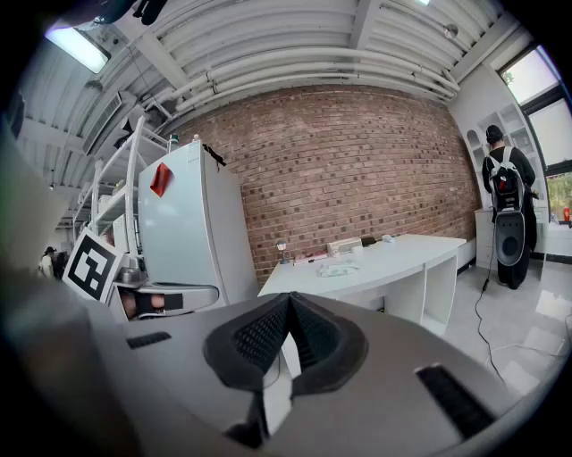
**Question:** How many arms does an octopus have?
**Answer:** An octopus has eight arms.

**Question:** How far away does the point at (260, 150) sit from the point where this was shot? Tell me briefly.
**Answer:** I'd estimate 1122 millimeters.

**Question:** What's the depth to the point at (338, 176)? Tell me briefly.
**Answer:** Roughly 1087 millimeters.

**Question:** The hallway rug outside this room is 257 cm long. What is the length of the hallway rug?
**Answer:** 257 cm

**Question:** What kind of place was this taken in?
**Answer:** An indoor room with a brick wall

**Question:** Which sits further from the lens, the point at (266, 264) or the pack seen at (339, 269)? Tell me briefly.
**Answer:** The point at (266, 264), I'd say.

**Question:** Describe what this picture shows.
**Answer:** A fisheye view past a dark gripper shows a room with a brick wall, a white desk, a tall pale cabinet-like unit and a person in dark clothes wearing a backpack.

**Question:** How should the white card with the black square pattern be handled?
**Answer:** Hold it by its edges and avoid bending it or covering the printed pattern.

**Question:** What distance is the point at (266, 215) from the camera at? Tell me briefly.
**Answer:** That's 1125 millimeters.

